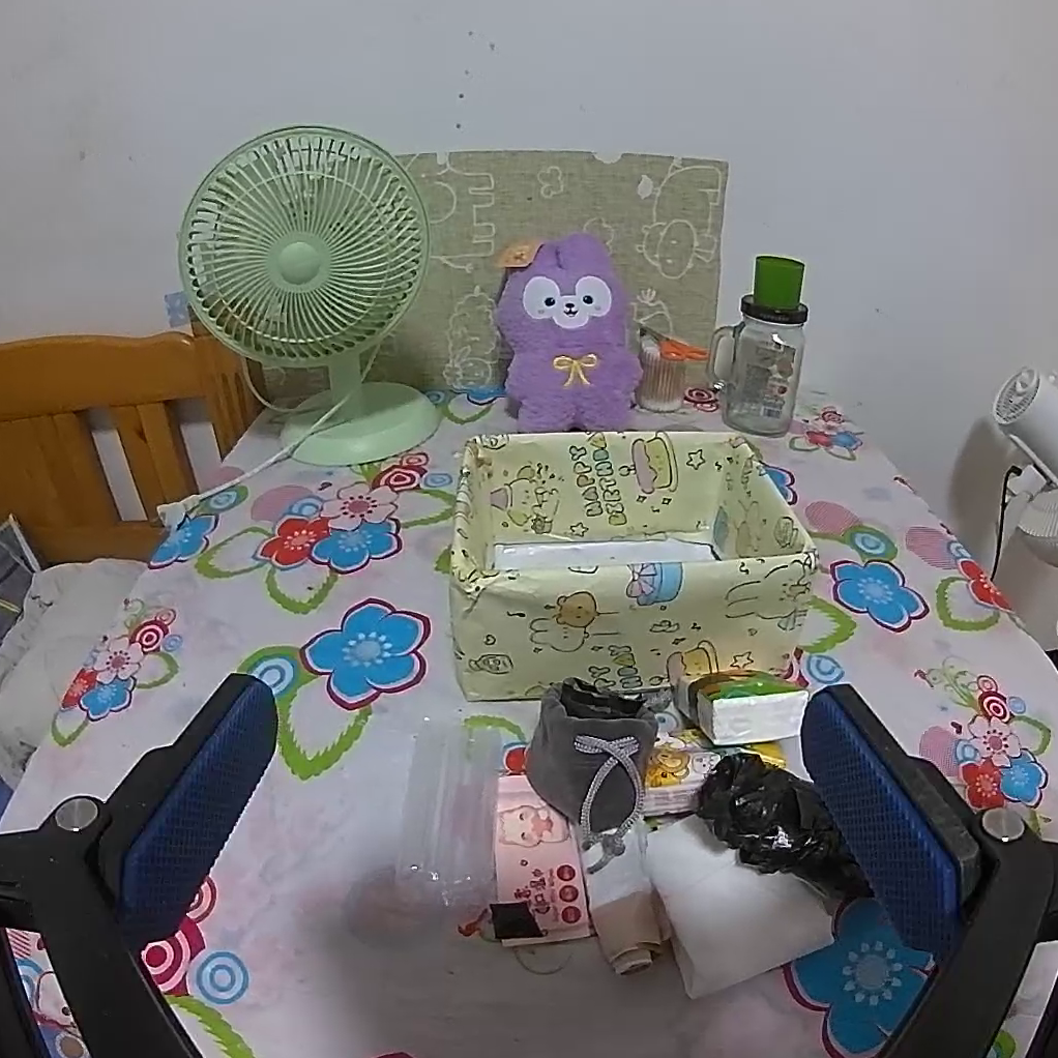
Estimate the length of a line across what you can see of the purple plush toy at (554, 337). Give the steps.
Actual size ≈ 13.7 cm
Edge pixels: (504, 345), (632, 325)
Size in the image = sqrt((632 - 504)^2 + (345 - 325)^2) = 130 px
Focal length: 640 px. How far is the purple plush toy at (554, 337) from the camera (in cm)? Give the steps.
Distance from the camera = focal length * actual size / size in the image = 640 * 13.7 / 130 = 67.4 cm
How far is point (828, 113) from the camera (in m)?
0.597
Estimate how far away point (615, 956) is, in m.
0.217
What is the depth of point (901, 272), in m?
0.700
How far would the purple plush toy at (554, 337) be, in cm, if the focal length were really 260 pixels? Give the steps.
Distance from the camera = focal length * actual size / size in the image = 260 * 13.7 / 130 = 27.4 cm
